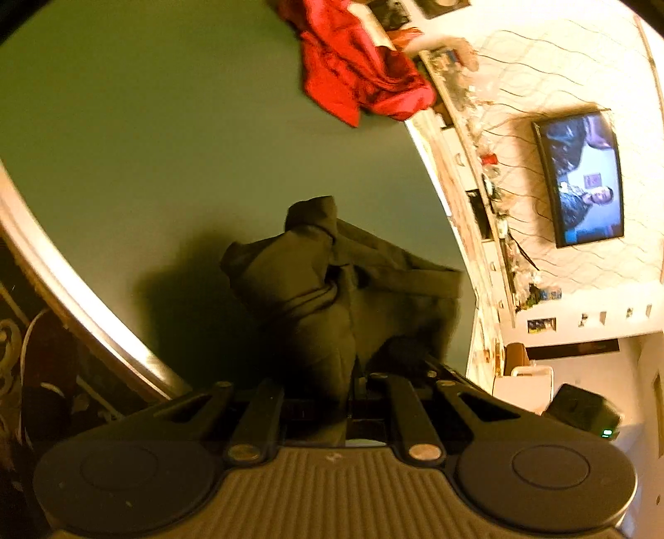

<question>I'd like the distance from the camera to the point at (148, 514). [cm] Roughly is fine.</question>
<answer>3 cm</answer>
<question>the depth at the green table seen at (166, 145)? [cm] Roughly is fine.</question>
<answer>16 cm</answer>
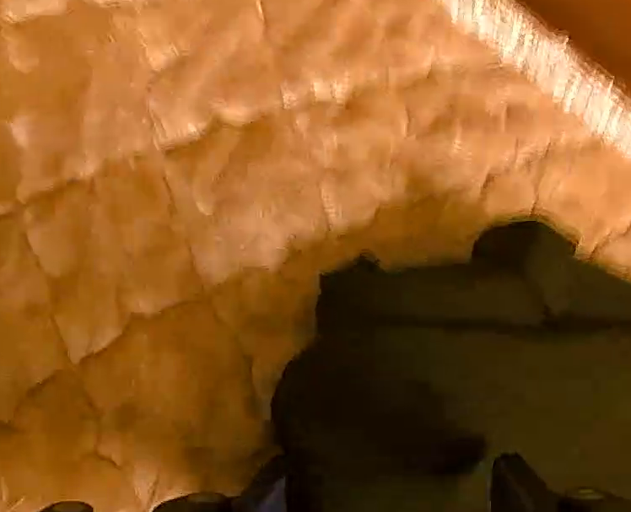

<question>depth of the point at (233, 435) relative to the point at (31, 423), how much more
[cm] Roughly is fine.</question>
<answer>3 cm</answer>
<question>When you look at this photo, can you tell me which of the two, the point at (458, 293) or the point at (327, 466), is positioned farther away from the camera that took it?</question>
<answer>The point at (458, 293)</answer>
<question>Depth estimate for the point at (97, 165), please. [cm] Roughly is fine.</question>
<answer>15 cm</answer>
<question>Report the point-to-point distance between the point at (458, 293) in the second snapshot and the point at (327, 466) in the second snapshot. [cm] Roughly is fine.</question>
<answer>7 cm</answer>
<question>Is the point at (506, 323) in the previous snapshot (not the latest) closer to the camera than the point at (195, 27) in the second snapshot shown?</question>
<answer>No</answer>
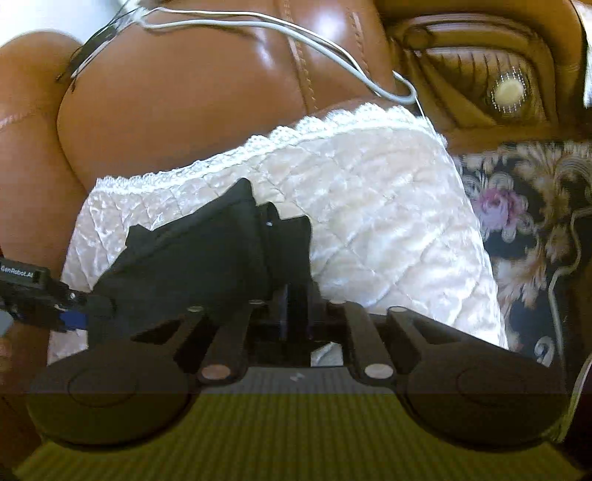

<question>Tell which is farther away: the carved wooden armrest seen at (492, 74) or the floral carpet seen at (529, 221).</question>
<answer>The floral carpet</answer>
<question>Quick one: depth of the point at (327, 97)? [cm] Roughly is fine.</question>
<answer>27 cm</answer>
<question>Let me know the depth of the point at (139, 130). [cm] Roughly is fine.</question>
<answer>31 cm</answer>
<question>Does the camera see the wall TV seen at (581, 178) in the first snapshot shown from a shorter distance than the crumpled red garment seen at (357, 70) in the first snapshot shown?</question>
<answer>No</answer>
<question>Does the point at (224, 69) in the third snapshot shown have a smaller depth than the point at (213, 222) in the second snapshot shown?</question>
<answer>No</answer>
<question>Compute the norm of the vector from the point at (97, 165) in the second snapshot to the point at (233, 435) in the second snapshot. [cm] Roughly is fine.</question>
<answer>8 cm</answer>
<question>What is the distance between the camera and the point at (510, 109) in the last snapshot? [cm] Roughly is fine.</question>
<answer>43 cm</answer>
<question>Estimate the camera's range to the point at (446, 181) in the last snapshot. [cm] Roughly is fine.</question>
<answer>18 cm</answer>
